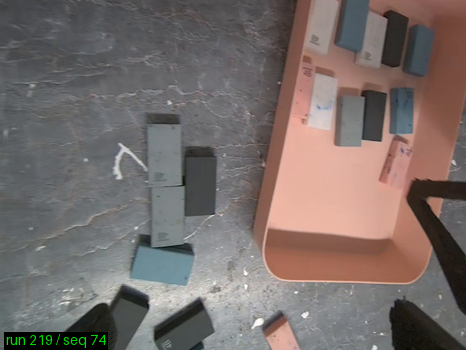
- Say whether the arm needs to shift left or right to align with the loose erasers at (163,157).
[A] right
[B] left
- B
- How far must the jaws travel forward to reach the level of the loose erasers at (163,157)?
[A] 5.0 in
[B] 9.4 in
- A
